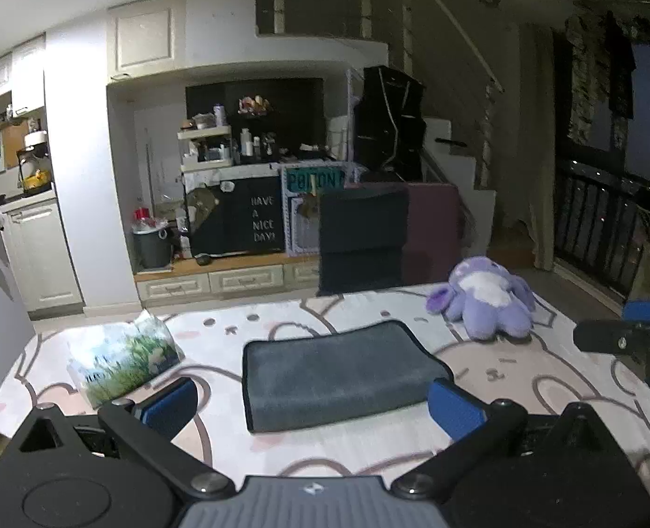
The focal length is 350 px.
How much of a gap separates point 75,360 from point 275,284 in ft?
6.232

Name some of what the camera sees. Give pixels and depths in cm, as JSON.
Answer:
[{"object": "worktop", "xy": [360, 449], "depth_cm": 39.3}]

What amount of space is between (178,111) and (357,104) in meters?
1.229

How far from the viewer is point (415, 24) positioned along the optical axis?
1.859 meters

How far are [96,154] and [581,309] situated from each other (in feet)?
11.328

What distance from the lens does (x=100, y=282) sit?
6.616ft

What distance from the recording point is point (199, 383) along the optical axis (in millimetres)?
499

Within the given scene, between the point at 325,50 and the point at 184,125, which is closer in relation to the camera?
the point at 325,50

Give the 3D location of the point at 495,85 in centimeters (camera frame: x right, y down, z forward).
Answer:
(125.8, -134.5, 212.9)

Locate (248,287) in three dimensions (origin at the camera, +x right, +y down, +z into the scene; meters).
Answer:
(-0.509, 0.152, 2.283)

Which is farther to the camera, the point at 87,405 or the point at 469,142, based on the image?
the point at 469,142

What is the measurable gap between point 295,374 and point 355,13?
2160 millimetres

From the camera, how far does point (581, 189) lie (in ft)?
7.841

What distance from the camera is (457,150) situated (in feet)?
7.460

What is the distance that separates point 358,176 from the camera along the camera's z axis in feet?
7.040

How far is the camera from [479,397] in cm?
46.9

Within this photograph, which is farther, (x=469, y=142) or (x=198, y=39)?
(x=469, y=142)

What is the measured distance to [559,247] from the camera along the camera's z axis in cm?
274.1
